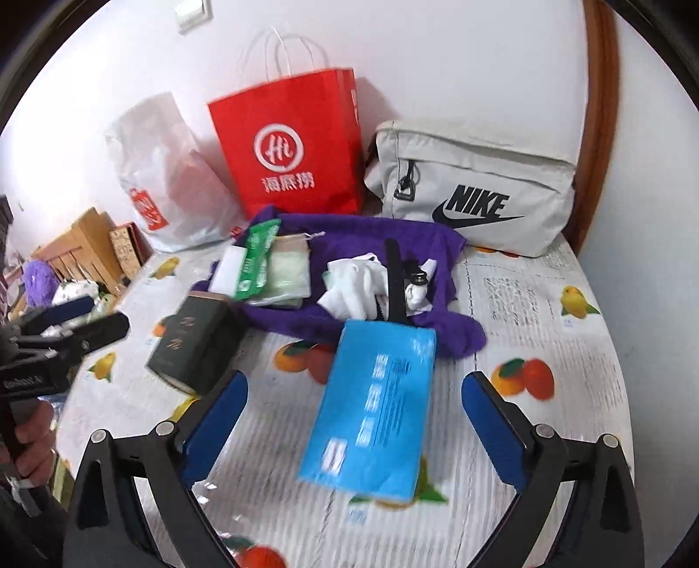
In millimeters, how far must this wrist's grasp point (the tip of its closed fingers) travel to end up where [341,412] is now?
87

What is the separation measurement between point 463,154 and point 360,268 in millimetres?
234

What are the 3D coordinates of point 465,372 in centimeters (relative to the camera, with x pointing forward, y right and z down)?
(26.4, 11.7, 8.0)

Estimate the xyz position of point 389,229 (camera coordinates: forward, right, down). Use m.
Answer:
(0.411, 0.053, -0.106)

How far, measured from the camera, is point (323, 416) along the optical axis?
0.20 metres

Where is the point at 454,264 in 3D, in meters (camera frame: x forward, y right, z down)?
(0.368, 0.142, -0.048)

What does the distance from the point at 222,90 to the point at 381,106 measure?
33.3 centimetres

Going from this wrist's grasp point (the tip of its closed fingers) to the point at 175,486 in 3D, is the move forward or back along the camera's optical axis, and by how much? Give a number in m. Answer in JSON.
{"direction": "back", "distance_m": 0.086}

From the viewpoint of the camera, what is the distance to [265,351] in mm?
311

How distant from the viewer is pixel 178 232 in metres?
0.43

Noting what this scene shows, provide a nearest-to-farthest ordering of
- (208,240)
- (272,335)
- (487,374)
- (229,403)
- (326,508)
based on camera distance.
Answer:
(229,403) < (326,508) < (487,374) < (272,335) < (208,240)

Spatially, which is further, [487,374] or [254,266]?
[254,266]

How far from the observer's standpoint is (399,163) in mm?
373

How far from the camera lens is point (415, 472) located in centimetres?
16.2

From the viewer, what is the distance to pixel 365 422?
18.7 cm

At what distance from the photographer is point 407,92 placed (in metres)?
0.38

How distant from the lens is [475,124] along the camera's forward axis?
1.273ft

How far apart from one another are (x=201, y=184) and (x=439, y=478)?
56.4cm

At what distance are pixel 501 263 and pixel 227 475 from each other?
455 mm

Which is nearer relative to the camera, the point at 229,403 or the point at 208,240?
the point at 229,403

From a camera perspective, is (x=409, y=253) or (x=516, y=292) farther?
(x=409, y=253)

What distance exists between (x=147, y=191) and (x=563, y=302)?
70.6cm

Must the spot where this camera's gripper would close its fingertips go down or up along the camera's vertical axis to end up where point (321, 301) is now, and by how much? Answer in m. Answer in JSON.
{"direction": "up", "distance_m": 0.031}

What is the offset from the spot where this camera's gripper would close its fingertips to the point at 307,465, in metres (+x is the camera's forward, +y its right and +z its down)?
(0.042, -0.037, 0.090)

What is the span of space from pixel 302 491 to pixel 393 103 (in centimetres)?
58.5

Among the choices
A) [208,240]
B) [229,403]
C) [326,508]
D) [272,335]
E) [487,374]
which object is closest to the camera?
[229,403]

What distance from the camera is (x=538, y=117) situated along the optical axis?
0.35 meters
